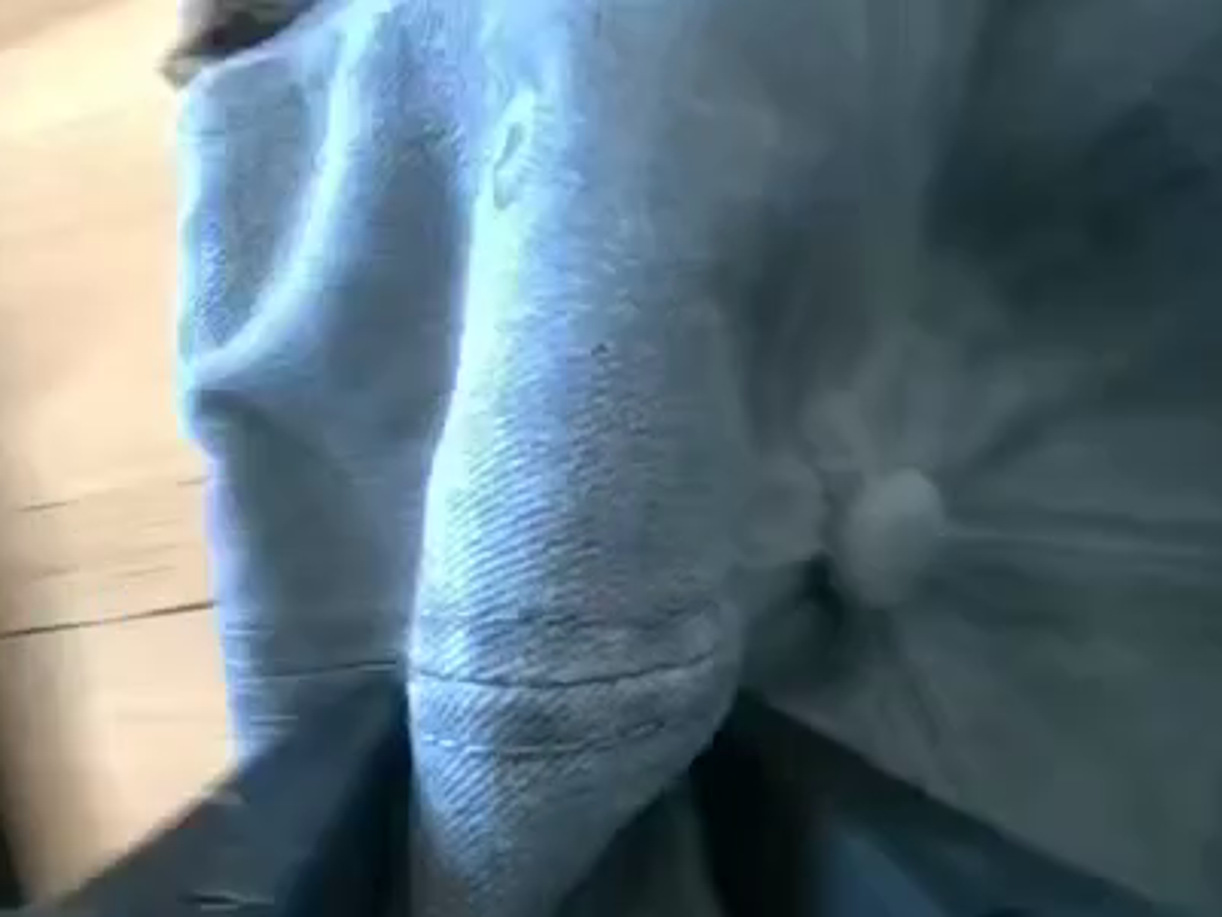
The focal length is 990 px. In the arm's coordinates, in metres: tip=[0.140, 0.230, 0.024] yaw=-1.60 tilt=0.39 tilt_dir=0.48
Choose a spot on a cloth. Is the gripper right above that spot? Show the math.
Cloth: at (547, 824)
Spot straight below the gripper: (568, 731)
Offset right in the picture ≈ 0.001 m
Offset up in the picture ≈ -0.002 m
Picture right, in the arm's axes = (cos(yaw), sin(yaw)) = (cos(-1.60), sin(-1.60)) = (-0.029, -1.000)
Picture up, in the arm's axes = (-sin(yaw), cos(yaw)) = (1.000, -0.029)
Move = offset right × picture right + offset up × picture up = 0.001 × (-0.029, -1.000) + (-0.002) × (1.000, -0.029) = (-0.002, -0.001) m
New position = tip + move = (0.140, 0.230) + (-0.002, -0.001) = (0.138, 0.229) m
Distance to move = √((-0.002)² + (-0.001)²) = 0.002 m
Lined up (within 0.02 m)? 0.002 < 0.02, so yes
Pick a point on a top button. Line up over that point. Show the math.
Top button: at (882, 531)
Spot straight below the gripper: (568, 731)
Offset right in the picture ≈ 0.035 m
Offset up in the picture ≈ 0.022 m
Picture right, in the arm's axes = (cos(yaw), sin(yaw)) = (cos(-1.60), sin(-1.60)) = (-0.029, -1.000)
Picture up, in the arm's axes = (-sin(yaw), cos(yaw)) = (1.000, -0.029)
Move = offset right × picture right + offset up × picture up = 0.035 × (-0.029, -1.000) + 0.022 × (1.000, -0.029) = (0.021, -0.036) m
New position = tip + move = (0.140, 0.230) + (0.021, -0.036) = (0.161, 0.194) m
Distance to move = √(0.021² + (-0.036)²) = 0.042 m
Lined up before moving (within 0.02 m)? 0.042 ≥ 0.02, so no
